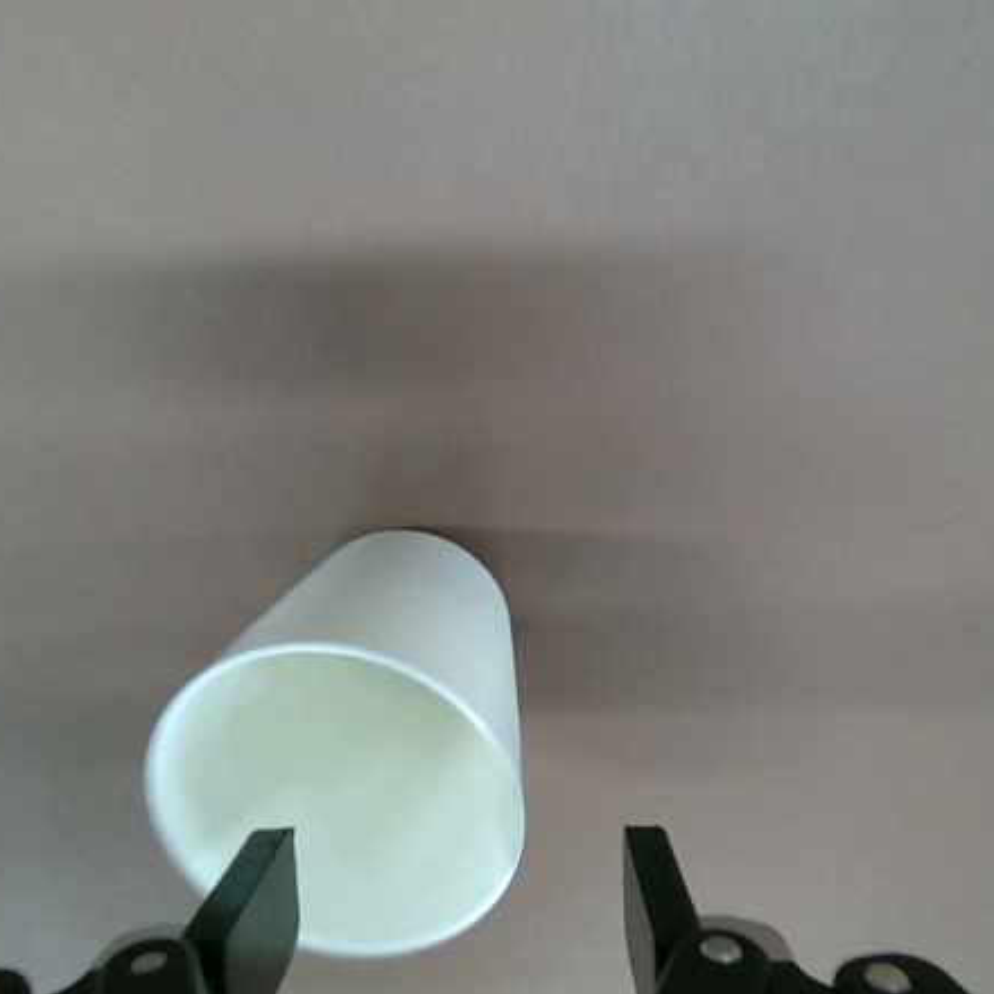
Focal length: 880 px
Quick one: fingertip distance to the cup @ (398, 701)?
[a] 1.8 centimeters
[b] 3.9 centimeters
[c] 0.9 centimeters
[d] 8.0 centimeters
d
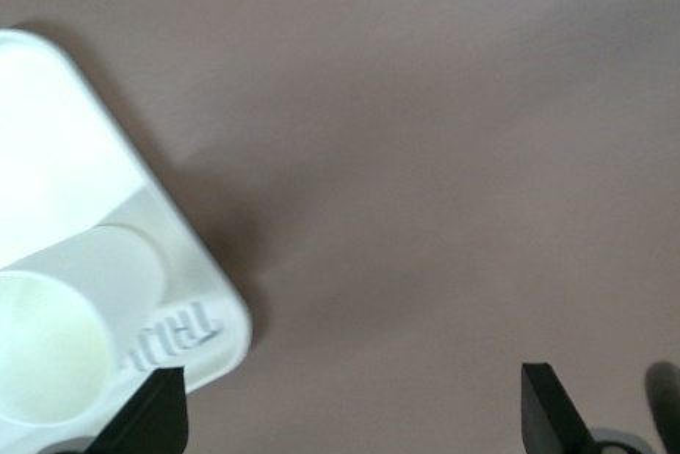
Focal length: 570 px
Quick one: fingertip distance to the cup @ (27, 356)?
[a] 8.7 centimeters
[b] 18.6 centimeters
b
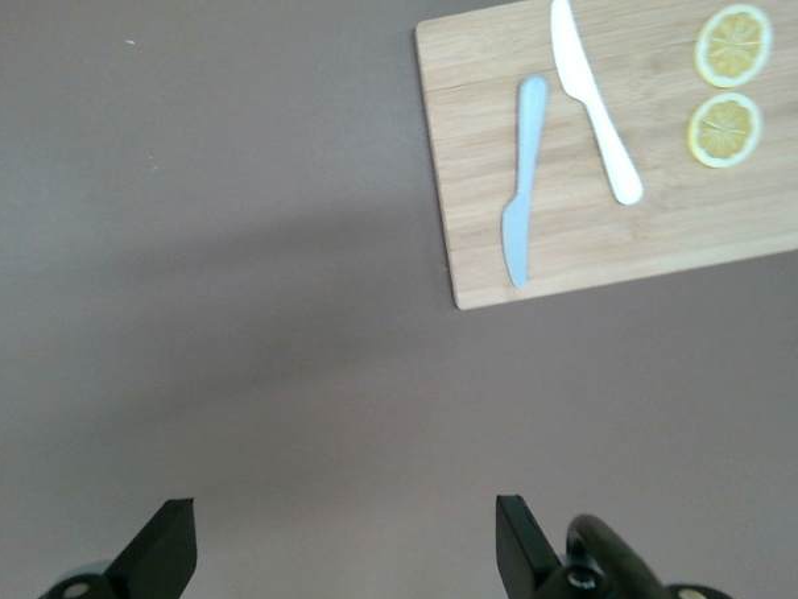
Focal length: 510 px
Quick one: fingertip distance to the wooden cutting board @ (699, 217)?
[a] 26.9 centimeters
[b] 43.2 centimeters
b
